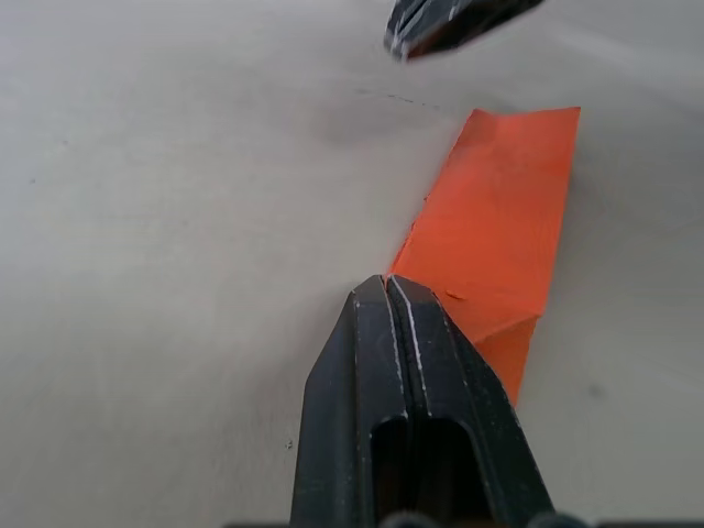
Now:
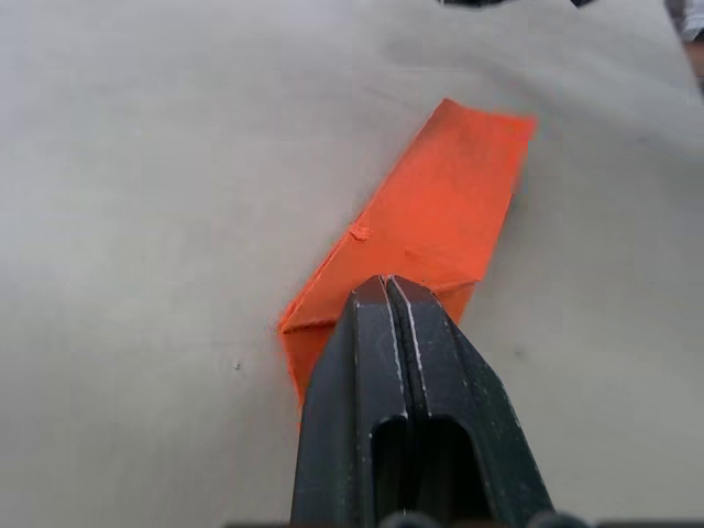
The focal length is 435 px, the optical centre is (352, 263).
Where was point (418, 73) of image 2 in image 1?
hidden
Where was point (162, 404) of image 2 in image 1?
[184, 483]
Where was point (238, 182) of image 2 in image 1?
[245, 202]
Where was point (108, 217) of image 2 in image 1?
[106, 262]
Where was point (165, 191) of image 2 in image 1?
[166, 224]
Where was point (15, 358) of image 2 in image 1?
[17, 444]
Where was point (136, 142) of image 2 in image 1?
[130, 170]
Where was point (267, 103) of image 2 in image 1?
[269, 106]
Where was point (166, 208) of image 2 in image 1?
[169, 244]
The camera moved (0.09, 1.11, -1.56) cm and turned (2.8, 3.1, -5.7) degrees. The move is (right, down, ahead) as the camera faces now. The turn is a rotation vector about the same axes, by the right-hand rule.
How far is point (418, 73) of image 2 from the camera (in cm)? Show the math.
Match in image 1: hidden, so can't triangulate
Depth ≈ 19.7 cm
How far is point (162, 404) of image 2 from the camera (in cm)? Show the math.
Match in image 1: (184, 483)
Lens distortion: small
Corrected for the turn = (184, 483) rotated by (-2.8, -3.1, 5.7) degrees = (128, 496)
Parallax in y = 496 - 404 = 92 px
Pixels from centre = 496 - 263 = 233 px
Depth = (focal length * move down - pixels from centre * move ahead) / parallax = (435 * 1.11 - 233 * (-1.56)) / 92 = (482.85 - (-363.48)) / 92 = 846.33 / 92 = 9.2 cm
